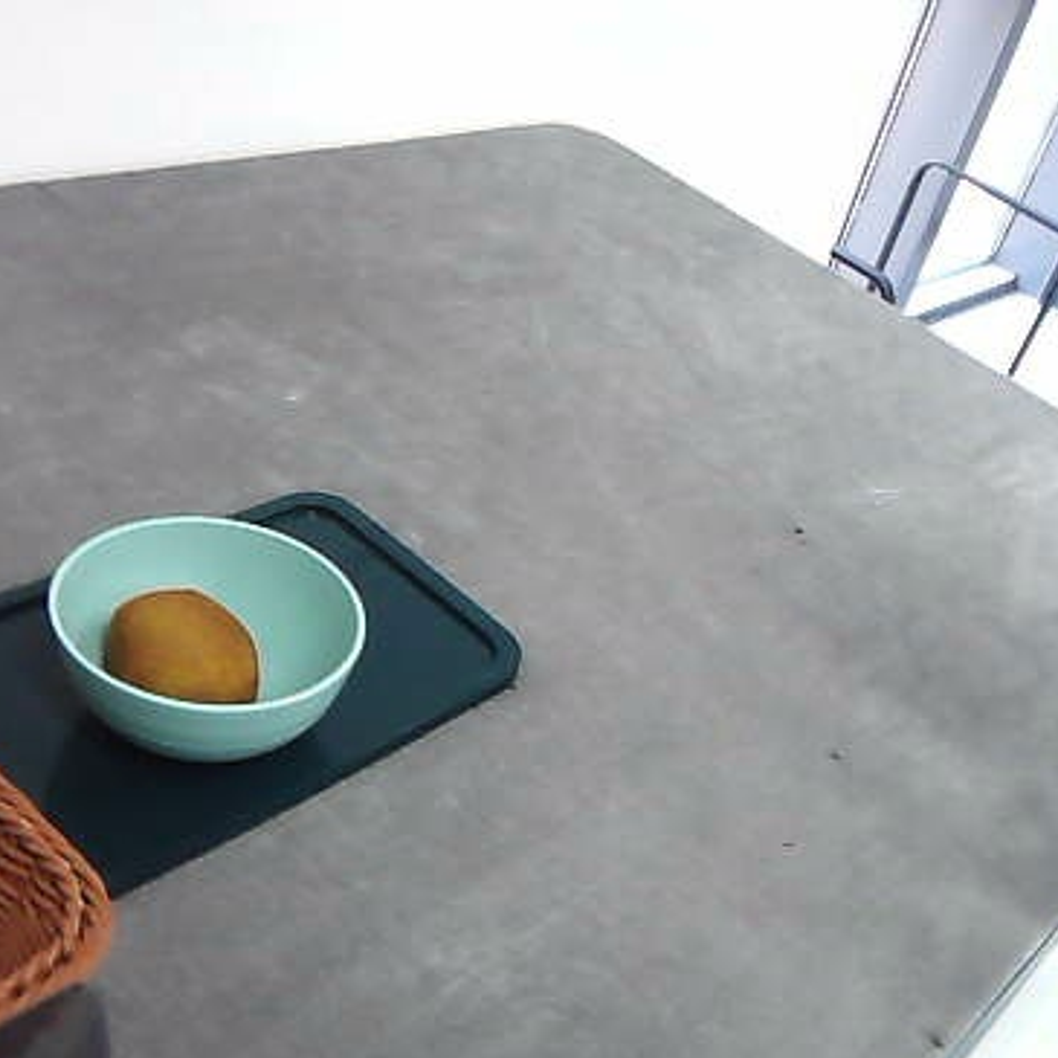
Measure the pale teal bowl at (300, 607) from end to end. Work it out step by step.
Physical size ≈ 11.9 cm
Endpoints: (59, 639), (363, 639)
Size in pixels = 363 − 59 = 304 px
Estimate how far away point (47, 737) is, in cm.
53.2
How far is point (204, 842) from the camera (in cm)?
51.3
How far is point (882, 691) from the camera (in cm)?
70.6
